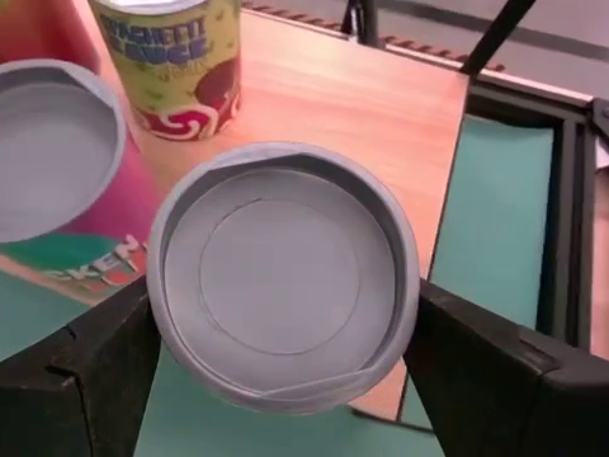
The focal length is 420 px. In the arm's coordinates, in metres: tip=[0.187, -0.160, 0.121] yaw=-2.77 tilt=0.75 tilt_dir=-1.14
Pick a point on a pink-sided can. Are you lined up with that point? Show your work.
Pink-sided can: pixel (18, 151)
Spot straight below the gripper: (290, 296)
Offset right in the image ≈ -0.085 m
Offset up in the image ≈ 0.047 m
Image right, in the arm's axes = (cos(yaw), sin(yaw)) = (cos(-2.77), sin(-2.77)) = (-0.932, -0.363)
Image up, in the arm's axes = (-sin(yaw), cos(yaw)) = (0.363, -0.932)
Move = offset right × image right + offset up × image up = -0.085 × (-0.932, -0.363) + 0.047 × (0.363, -0.932) = (0.096, -0.013) m
Target = tip + move = (0.187, -0.160) + (0.096, -0.013) = (0.283, -0.173) m
Distance to move = √(0.096² + (-0.013)²) = 0.097 m
Lined up (within 0.02 m)? 0.097 ≥ 0.02, so no
